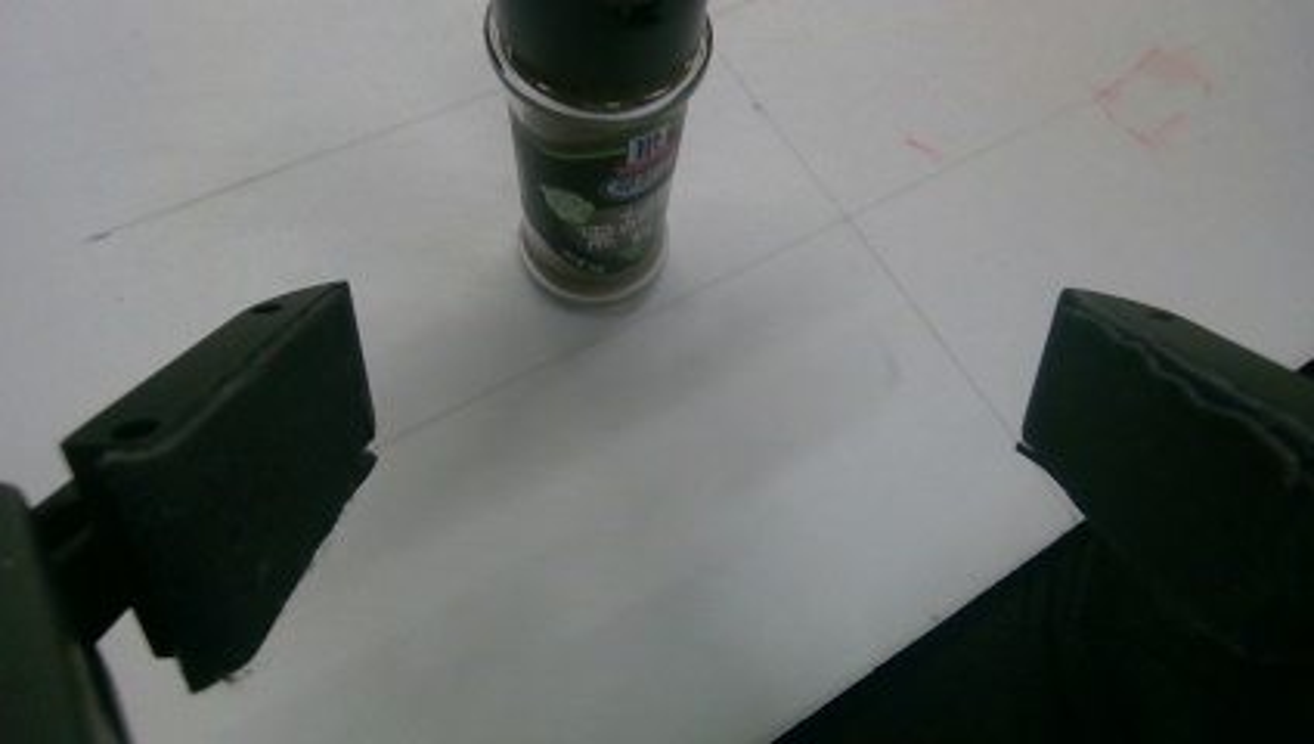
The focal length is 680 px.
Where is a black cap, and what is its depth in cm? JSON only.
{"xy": [605, 48], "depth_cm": 10.9}
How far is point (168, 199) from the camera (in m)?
0.191
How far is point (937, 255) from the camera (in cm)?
20.7
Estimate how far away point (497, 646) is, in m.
0.154
